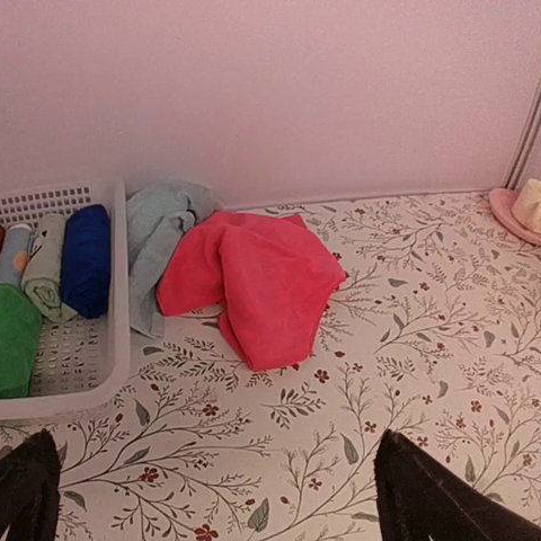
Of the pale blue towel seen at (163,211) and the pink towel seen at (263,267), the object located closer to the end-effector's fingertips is the pink towel.
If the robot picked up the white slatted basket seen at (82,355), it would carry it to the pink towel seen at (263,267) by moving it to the right in the frame.
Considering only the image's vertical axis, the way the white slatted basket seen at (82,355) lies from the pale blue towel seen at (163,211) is down.
